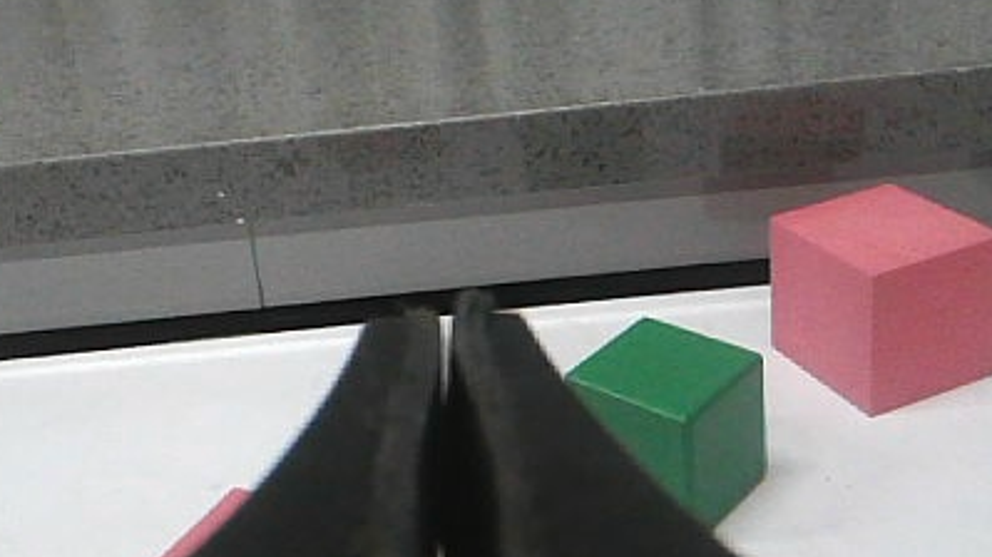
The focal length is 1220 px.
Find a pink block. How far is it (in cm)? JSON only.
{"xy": [883, 277], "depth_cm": 44.7}
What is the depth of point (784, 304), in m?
0.501
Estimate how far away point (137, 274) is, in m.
0.572
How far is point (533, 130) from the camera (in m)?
0.539
